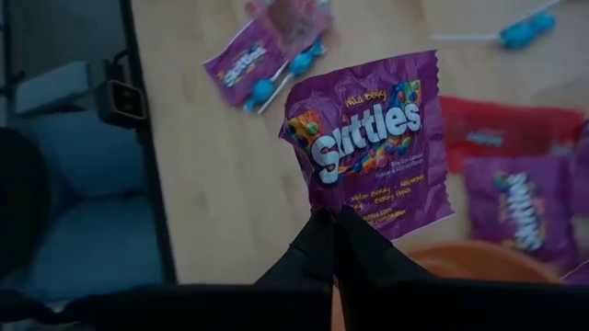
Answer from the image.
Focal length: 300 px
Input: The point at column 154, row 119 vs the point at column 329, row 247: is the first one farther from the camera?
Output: yes
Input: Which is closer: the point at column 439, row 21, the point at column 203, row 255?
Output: point at column 439, row 21
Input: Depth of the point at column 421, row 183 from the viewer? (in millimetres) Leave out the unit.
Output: 118
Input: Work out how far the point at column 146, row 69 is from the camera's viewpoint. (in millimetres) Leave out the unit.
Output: 393
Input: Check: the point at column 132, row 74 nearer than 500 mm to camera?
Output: yes
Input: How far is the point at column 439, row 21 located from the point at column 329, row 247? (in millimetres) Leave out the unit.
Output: 283
